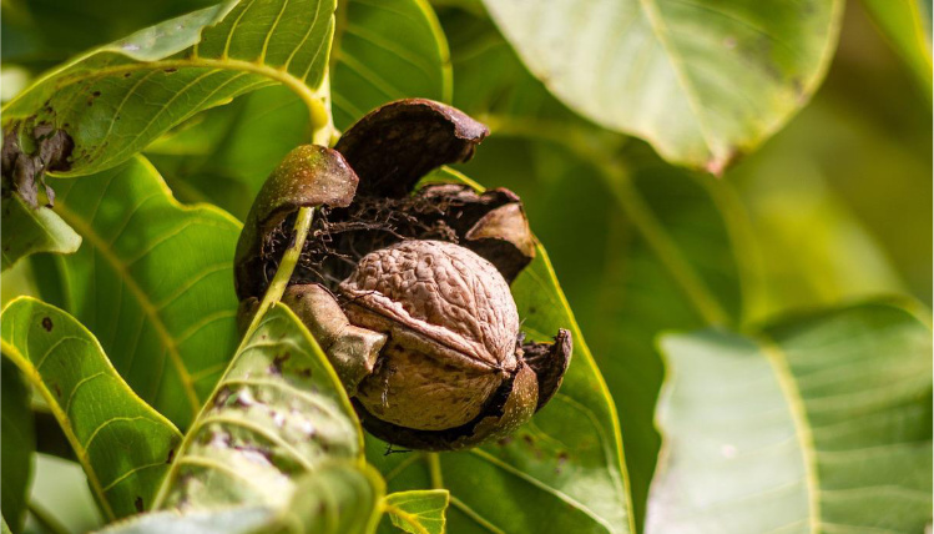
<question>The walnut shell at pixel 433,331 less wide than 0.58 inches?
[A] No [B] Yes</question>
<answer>[A] No</answer>
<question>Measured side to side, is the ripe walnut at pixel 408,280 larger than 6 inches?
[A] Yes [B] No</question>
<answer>[B] No</answer>
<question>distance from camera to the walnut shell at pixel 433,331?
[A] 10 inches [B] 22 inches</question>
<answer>[A] 10 inches</answer>
